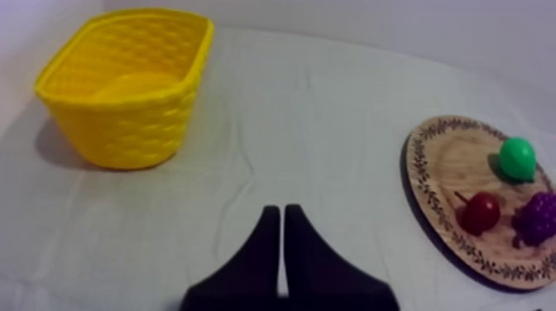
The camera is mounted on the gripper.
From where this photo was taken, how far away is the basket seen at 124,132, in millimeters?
296 millimeters
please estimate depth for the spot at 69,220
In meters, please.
0.297 meters
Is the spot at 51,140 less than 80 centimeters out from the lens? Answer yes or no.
yes
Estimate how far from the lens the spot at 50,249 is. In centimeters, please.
26.9 centimeters
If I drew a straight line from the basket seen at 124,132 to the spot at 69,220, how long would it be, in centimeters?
12.3 centimeters
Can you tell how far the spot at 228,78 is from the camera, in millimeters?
505 millimeters
